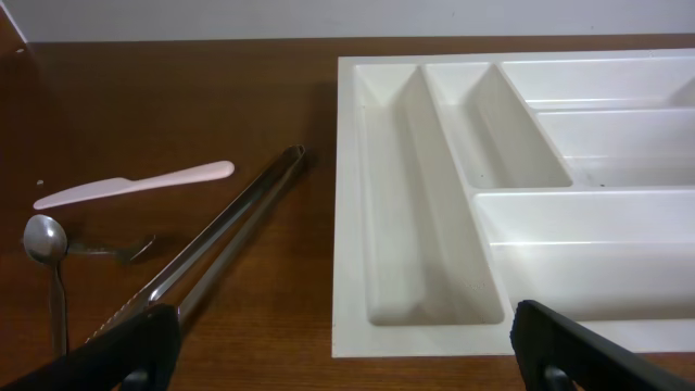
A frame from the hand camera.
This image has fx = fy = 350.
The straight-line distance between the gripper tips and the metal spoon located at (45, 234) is 29 centimeters.
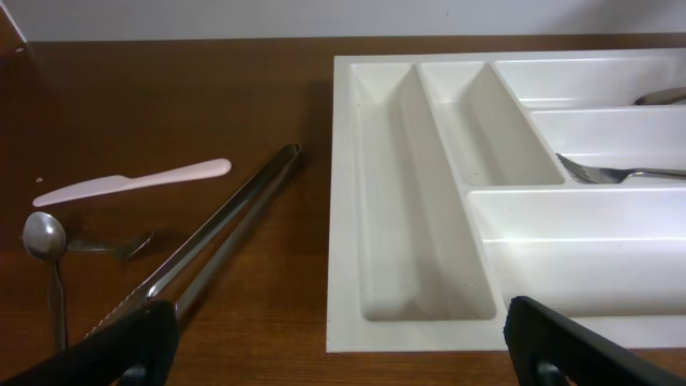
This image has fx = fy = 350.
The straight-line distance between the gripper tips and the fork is 33 centimeters.
